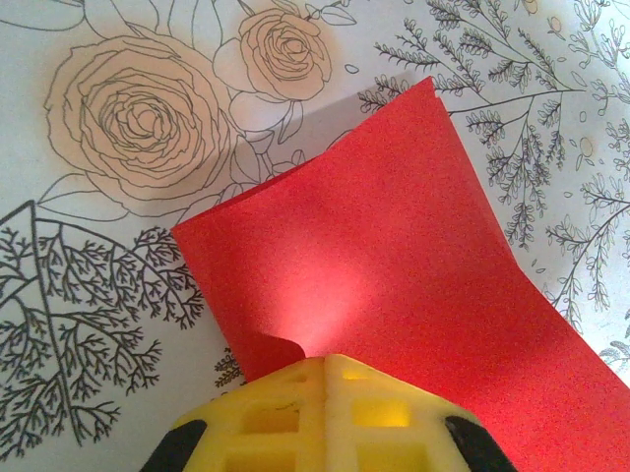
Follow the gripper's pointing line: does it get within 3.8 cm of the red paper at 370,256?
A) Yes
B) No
A) Yes
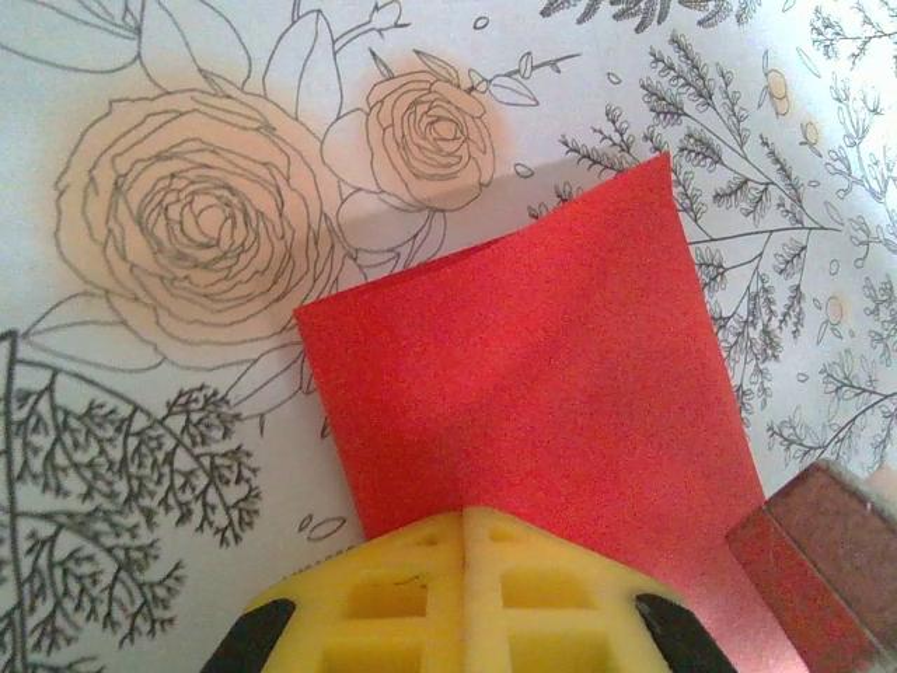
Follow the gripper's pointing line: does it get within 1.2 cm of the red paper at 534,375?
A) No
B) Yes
A) No
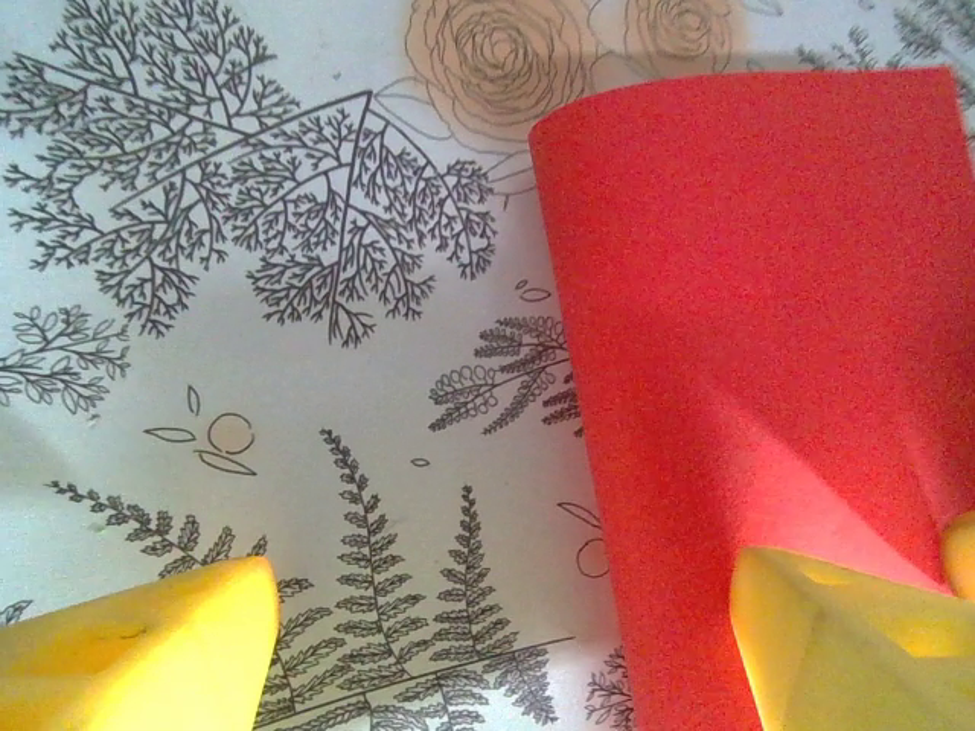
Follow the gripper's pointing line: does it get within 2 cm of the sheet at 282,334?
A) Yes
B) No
B) No
